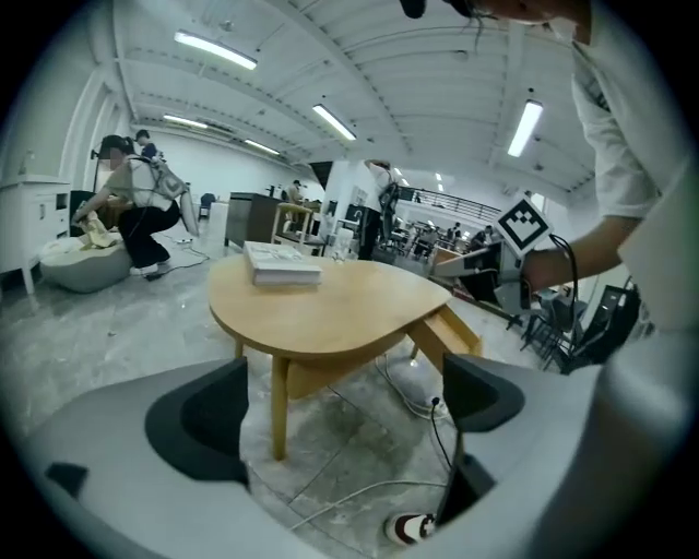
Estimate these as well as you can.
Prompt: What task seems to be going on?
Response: Someone seems to be using hand-held grippers around a wooden table.

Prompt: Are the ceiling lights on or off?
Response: They are on.

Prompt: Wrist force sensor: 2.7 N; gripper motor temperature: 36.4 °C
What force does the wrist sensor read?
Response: The wrist force sensor reads 2.7 N.

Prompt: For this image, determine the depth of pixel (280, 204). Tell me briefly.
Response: From where the picture was taken, pixel (280, 204) is about 1.234 m away.

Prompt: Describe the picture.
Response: A fisheye view of a large white room shows a rounded wooden table with a white box-like item on it, a gripper's jaws in front, a person's arm with a device bearing a black-and-white marker on the right, and other people in the background.

